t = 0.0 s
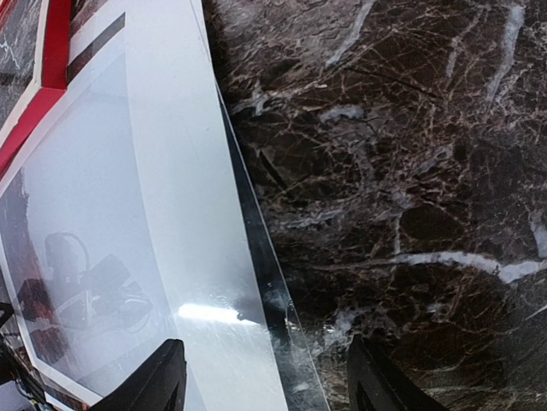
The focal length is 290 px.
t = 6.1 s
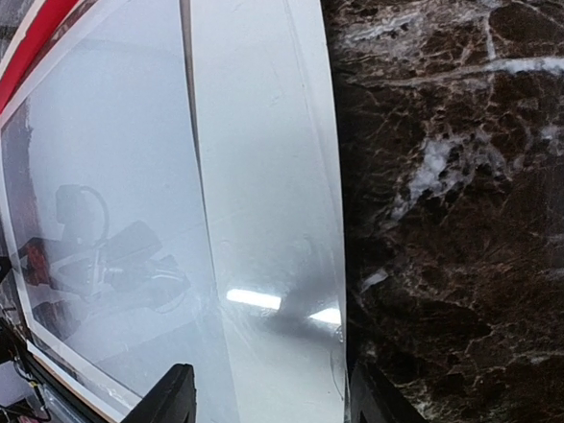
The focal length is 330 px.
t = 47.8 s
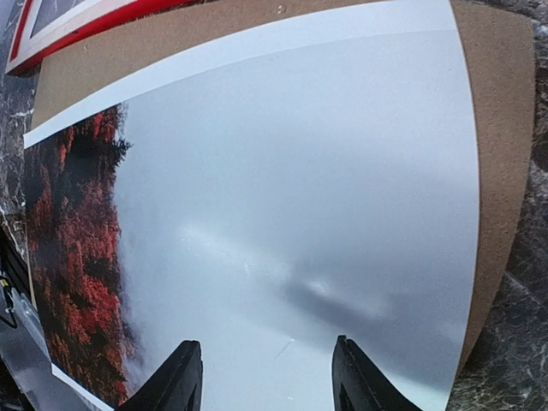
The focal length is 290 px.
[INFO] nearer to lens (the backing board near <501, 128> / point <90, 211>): The backing board near <501, 128>
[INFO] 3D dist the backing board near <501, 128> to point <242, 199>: 114 mm
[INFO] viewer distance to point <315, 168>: 117 mm
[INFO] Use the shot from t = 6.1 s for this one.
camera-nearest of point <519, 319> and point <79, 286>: Point <519, 319>
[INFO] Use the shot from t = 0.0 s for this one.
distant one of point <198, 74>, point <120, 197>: Point <120, 197>
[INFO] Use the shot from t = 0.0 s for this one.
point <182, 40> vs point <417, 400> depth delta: 57 mm
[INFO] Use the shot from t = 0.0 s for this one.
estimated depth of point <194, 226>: 119 mm
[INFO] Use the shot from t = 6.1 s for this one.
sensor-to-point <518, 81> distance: 67 mm
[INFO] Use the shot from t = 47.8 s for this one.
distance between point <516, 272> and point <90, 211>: 255 mm
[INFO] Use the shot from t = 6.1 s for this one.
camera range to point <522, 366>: 76 mm
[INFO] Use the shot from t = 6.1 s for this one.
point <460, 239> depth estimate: 82 mm
